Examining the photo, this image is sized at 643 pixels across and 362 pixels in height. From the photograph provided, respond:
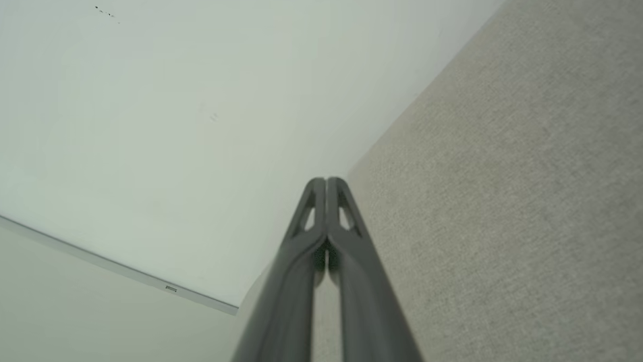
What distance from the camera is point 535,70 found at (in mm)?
265

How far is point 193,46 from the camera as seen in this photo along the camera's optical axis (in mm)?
631

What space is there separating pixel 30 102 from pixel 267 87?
2.010 ft

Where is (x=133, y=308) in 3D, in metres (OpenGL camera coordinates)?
(-0.655, -0.445, -1.156)

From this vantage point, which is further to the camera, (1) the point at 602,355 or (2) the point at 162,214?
(2) the point at 162,214

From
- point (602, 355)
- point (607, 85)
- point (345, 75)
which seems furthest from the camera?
point (345, 75)

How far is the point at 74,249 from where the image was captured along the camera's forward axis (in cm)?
115.3

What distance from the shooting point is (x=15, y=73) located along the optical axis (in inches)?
29.06

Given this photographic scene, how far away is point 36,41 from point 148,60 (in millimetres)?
264

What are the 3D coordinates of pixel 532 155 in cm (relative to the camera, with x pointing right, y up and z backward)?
(14.9, 1.8, -23.0)

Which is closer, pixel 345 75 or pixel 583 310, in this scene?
pixel 583 310

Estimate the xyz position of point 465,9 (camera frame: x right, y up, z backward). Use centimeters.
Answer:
(24.1, 28.7, -53.5)

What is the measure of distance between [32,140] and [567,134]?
114.0 cm

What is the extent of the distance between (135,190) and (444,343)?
91.8 cm

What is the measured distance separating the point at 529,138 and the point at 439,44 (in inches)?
15.76

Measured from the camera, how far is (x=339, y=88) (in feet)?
2.114

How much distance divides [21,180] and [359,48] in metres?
1.073

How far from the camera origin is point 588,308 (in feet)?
0.529

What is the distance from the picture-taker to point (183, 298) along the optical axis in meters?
1.228

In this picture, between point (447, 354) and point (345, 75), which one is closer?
point (447, 354)

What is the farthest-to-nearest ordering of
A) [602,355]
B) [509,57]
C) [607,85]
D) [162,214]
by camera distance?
1. [162,214]
2. [509,57]
3. [607,85]
4. [602,355]

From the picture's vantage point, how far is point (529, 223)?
20.8cm

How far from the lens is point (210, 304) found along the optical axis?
125.6cm
